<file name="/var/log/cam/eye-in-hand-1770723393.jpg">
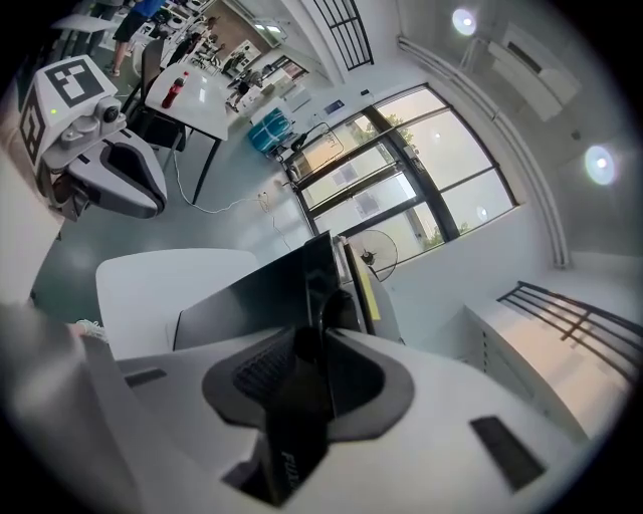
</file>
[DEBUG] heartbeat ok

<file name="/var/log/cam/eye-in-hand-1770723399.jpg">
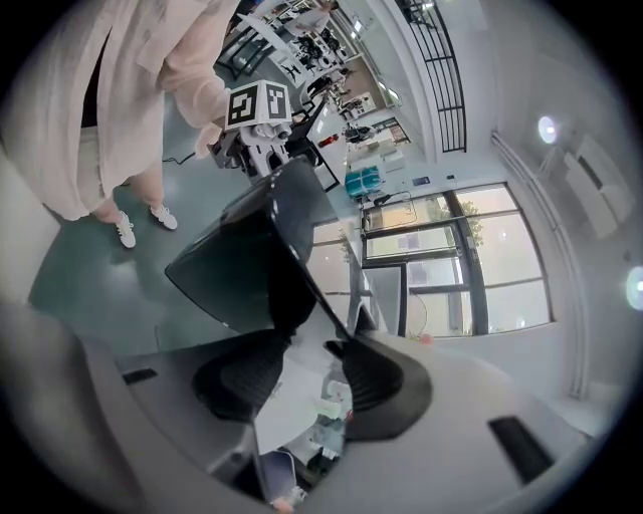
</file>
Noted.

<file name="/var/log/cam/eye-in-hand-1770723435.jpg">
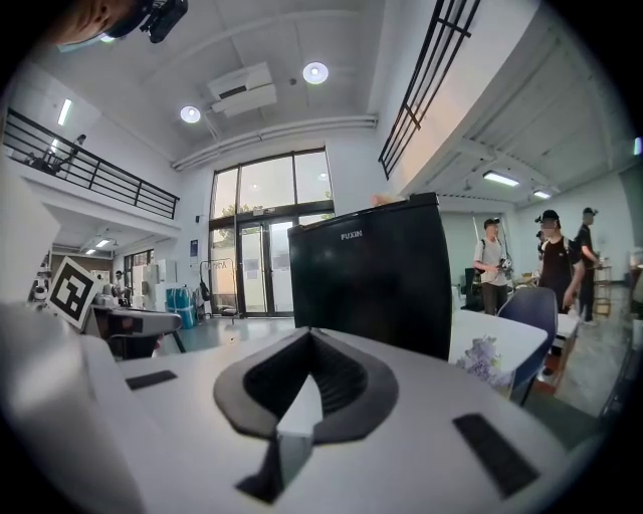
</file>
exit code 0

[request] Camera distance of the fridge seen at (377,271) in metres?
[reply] 0.3 meters
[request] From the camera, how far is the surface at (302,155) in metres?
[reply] 4.0 meters
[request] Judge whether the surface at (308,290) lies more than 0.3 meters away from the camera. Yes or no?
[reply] yes
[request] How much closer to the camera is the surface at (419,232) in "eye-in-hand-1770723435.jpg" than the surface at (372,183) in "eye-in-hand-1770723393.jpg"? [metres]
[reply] 2.6 meters
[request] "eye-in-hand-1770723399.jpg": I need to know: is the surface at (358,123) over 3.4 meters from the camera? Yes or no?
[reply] yes
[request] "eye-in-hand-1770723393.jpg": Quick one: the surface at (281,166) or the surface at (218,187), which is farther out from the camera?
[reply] the surface at (281,166)
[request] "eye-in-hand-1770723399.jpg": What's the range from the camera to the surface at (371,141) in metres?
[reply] 4.7 meters
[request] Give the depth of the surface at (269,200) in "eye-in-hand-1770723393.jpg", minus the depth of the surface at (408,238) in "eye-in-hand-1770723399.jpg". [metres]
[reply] -0.9 meters
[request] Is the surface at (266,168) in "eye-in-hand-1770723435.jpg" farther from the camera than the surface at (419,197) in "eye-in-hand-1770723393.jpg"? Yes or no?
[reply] yes
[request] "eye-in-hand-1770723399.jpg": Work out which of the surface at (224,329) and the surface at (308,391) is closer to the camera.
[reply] the surface at (308,391)
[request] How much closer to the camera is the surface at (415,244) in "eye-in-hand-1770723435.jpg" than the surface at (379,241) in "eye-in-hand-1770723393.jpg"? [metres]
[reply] 1.9 meters
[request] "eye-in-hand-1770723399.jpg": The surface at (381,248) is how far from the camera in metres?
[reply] 3.8 meters
